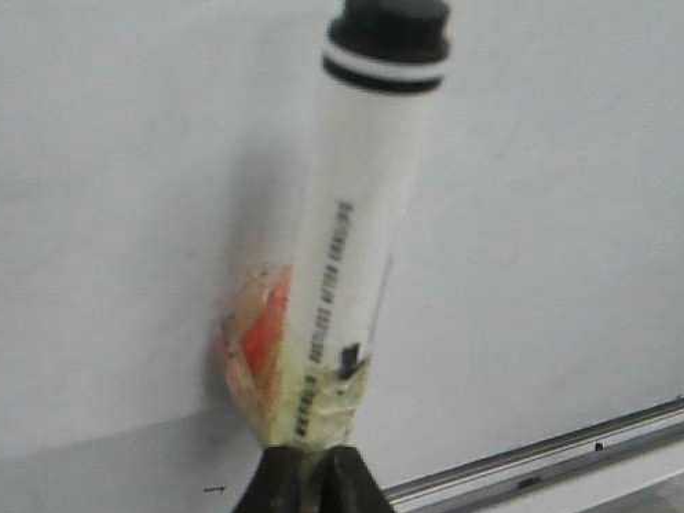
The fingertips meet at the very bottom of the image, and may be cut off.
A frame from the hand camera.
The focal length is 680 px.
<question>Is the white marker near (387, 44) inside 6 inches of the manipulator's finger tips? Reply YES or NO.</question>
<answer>YES</answer>
